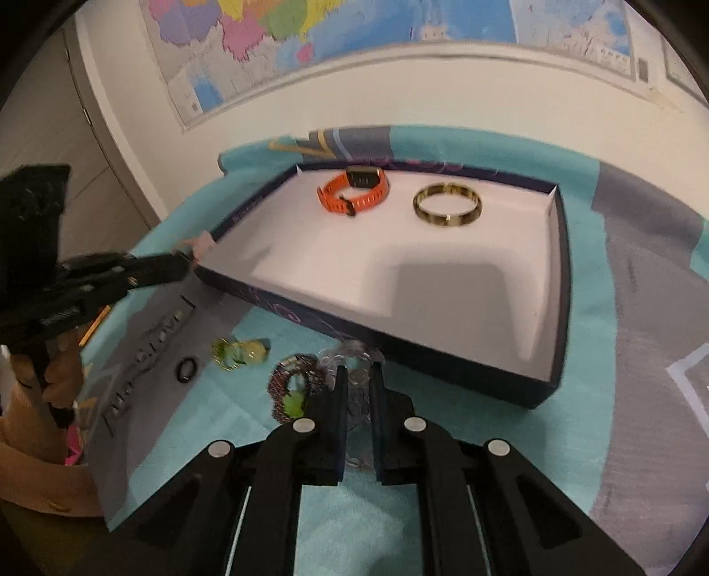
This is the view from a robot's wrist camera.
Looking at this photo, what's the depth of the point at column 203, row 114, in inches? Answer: 17.5
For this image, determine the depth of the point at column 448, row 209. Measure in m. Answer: 0.216
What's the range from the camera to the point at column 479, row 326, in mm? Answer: 145
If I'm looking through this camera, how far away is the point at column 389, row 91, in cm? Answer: 25.8
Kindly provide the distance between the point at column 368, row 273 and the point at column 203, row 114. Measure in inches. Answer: 24.4
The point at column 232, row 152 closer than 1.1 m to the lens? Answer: yes
